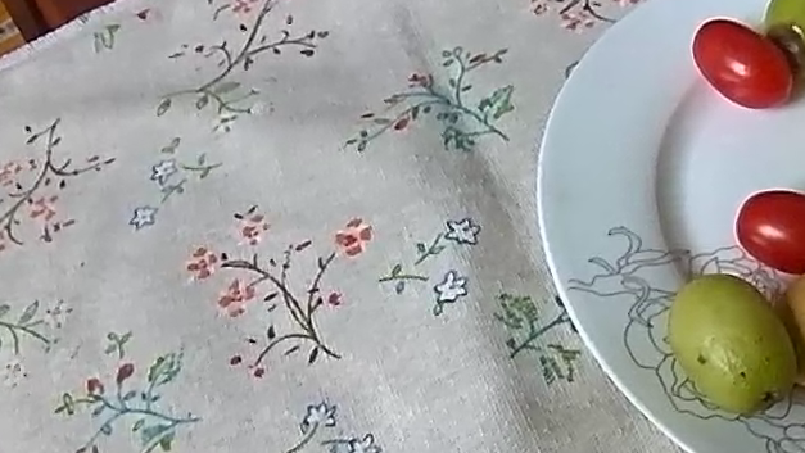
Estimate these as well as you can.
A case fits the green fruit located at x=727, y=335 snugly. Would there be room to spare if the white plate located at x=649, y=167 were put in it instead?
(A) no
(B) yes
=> (A) no
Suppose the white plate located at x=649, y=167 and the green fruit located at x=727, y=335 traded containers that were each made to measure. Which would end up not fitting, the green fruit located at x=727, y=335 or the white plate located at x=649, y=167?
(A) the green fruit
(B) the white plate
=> (B) the white plate
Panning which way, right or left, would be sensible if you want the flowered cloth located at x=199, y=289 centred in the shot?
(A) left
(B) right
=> (A) left
